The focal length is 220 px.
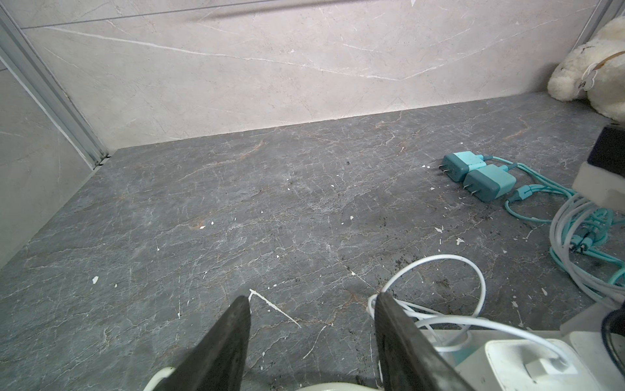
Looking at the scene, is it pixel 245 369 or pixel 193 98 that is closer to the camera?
pixel 245 369

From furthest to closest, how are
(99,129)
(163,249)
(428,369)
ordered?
(99,129), (163,249), (428,369)

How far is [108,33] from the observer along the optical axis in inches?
16.18

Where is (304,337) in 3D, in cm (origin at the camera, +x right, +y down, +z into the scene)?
(-0.8, 13.5, 20.8)

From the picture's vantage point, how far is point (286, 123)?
553 mm

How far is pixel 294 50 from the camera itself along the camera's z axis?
464 millimetres

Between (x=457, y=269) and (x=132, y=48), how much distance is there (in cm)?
64.5

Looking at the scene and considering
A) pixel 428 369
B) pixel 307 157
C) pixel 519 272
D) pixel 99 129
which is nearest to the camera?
pixel 428 369

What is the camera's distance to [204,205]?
1.145 ft

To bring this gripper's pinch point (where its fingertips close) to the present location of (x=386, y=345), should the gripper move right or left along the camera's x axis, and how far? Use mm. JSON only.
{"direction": "right", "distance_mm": 26}

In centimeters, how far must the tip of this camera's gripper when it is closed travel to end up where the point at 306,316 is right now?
14.6

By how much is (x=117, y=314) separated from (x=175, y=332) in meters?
0.077

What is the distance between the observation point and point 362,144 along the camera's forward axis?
438mm

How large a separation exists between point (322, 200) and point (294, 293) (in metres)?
0.138

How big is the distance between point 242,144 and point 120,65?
0.915 feet

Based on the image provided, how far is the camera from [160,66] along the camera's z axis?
0.452 meters

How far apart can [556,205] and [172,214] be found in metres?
0.551

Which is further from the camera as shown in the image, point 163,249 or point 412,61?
point 412,61

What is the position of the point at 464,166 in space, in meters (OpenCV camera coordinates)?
(0.226, -0.026, 0.326)

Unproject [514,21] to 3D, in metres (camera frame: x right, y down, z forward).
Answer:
(0.449, -0.339, 0.482)

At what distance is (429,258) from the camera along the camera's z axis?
254 mm

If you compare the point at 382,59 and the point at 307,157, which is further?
the point at 382,59

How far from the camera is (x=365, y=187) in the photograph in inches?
13.73

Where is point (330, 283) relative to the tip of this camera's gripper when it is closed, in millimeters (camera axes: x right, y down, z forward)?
(20, 51, 148)

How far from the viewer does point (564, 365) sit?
102mm

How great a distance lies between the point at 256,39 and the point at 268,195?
30.9cm

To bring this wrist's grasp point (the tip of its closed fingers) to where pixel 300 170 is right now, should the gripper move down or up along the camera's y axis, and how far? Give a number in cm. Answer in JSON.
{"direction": "up", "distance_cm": 7.6}
